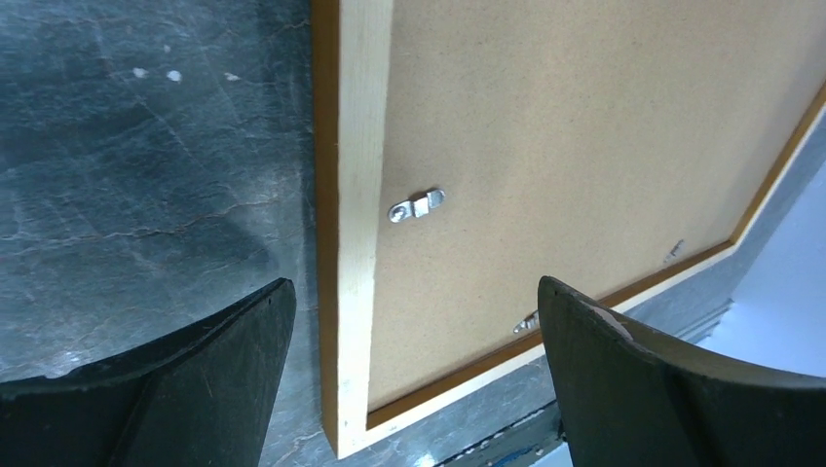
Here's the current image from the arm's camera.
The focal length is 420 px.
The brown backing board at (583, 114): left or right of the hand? right
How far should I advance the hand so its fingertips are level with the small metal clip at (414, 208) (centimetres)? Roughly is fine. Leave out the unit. 3
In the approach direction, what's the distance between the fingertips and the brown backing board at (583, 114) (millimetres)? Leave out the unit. 84
